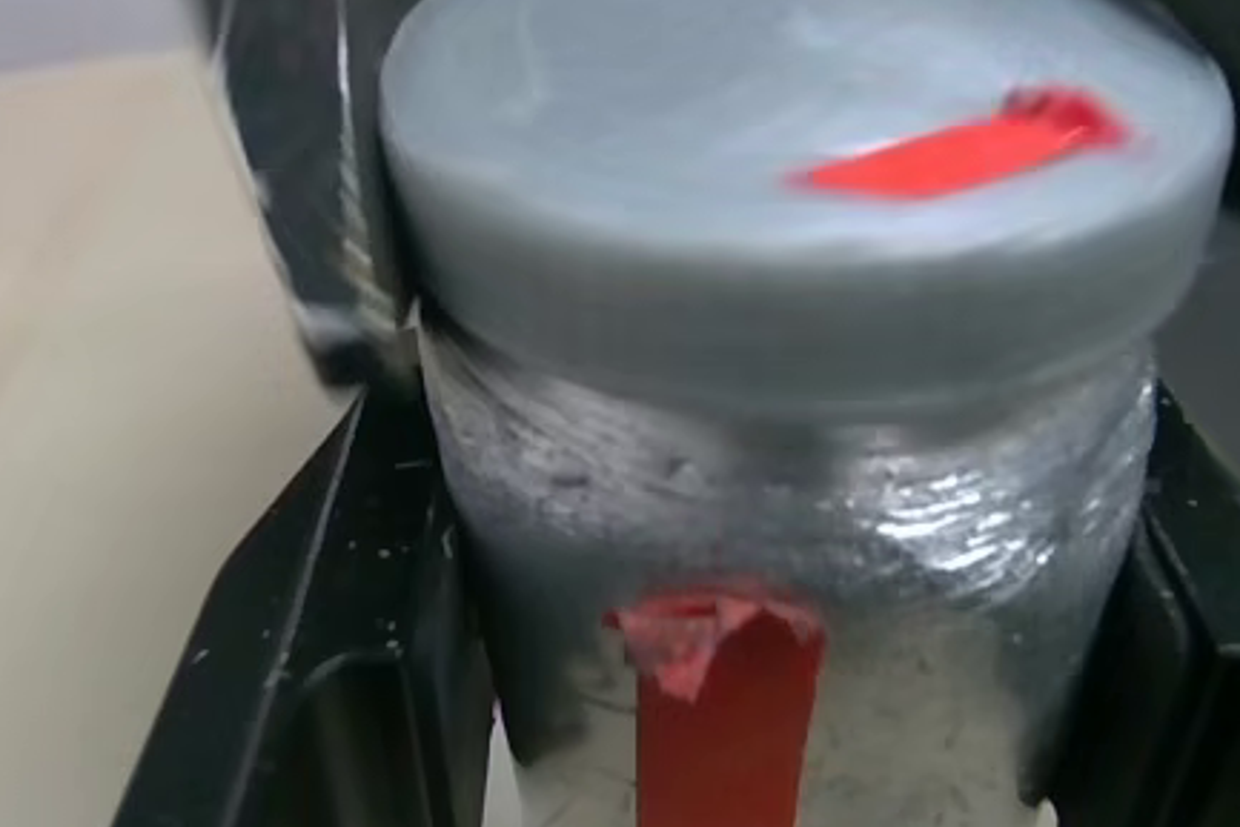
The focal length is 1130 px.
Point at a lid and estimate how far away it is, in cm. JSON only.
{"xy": [640, 107], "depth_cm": 5.8}
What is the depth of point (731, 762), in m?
0.064
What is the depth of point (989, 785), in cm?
6.7
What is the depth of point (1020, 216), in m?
0.051
